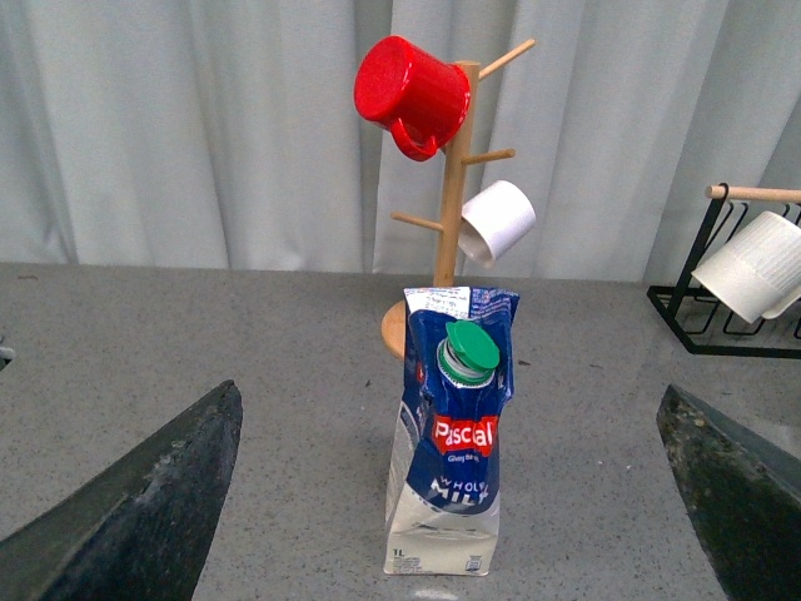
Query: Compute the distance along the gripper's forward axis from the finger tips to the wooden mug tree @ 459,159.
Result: 389 mm
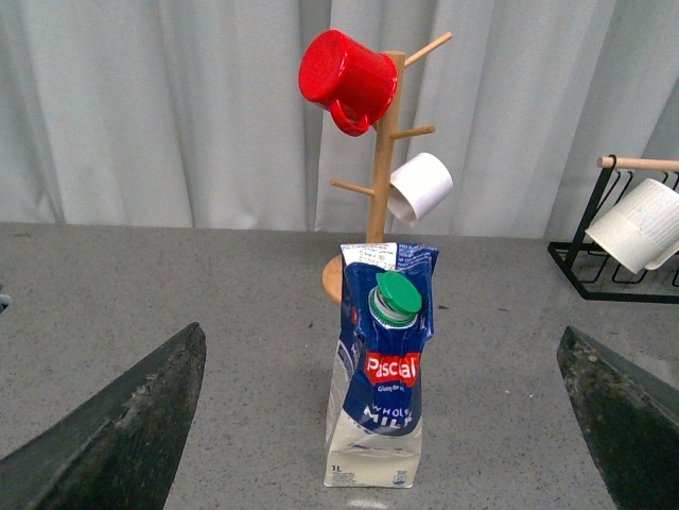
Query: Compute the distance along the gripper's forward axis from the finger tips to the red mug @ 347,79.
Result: 329 mm
